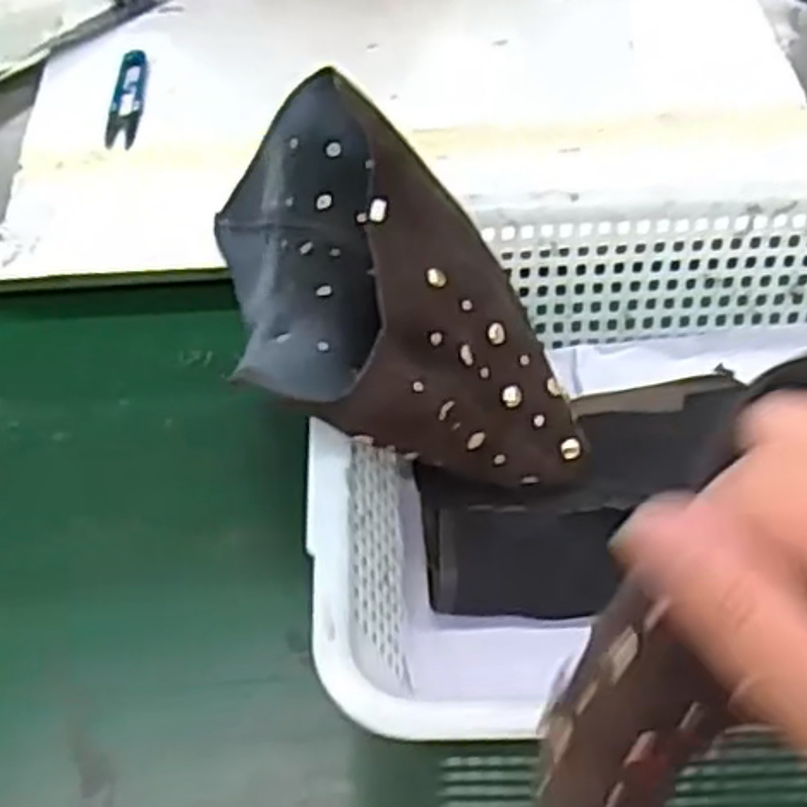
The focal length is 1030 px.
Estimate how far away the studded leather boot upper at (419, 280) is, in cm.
55.6
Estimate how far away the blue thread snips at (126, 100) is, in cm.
75.5
